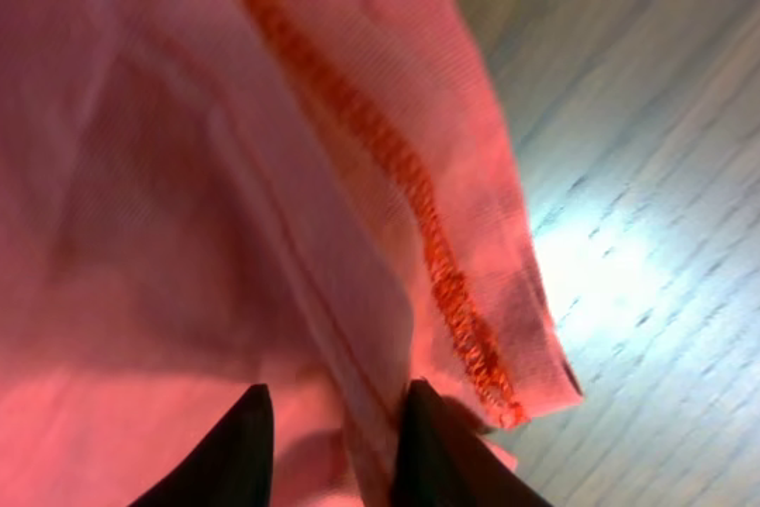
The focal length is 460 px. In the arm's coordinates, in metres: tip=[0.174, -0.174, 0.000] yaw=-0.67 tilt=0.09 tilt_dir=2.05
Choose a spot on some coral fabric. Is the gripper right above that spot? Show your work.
Coral fabric: at (161, 247)
Going straight down, the gripper lands at: (339, 392)
Offset right in the image: about -0.039 m
Offset up in the image: about 0.032 m
Image right, in the arm's axes = (cos(yaw), sin(yaw)) = (cos(-0.67), sin(-0.67)) = (0.784, -0.621)
Image up, in the arm's axes = (-sin(yaw), cos(yaw)) = (0.621, 0.784)
Move = offset right * image right + offset up * image up = -0.039 * (0.784, -0.621) + 0.032 * (0.621, 0.784) = (-0.011, 0.049) m
New position = tip + move = (0.174, -0.174) + (-0.011, 0.049) = (0.163, -0.125) m
Length of the move = sqrt((-0.011)^2 + 0.049^2) = 0.050 m
Lined up (within 0.02 m)? 0.050 >= 0.02, so no
